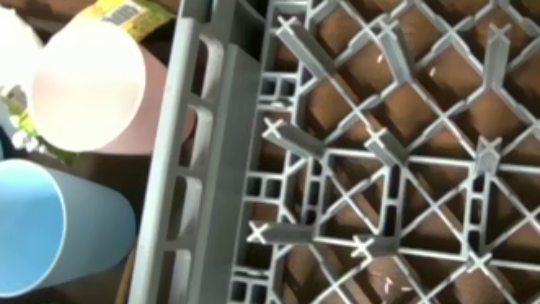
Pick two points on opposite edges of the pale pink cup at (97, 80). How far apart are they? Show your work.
True span ≈ 7.5 cm
Edge pixels: (86, 150), (108, 23)
Span in the image = √((108 − 86)² + (150 − 23)²) = 129 px
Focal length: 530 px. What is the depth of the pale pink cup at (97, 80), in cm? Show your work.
Depth = focal length × true span ÷ span in the image = 530 × 7.5 ÷ 129 = 30.8 cm
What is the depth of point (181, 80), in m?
0.273
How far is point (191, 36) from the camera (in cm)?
27.7
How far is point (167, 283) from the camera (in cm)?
27.5
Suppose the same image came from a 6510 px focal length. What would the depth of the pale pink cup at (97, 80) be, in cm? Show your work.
Depth = focal length × true span ÷ span in the image = 6510 × 7.5 ÷ 129 = 378.5 cm
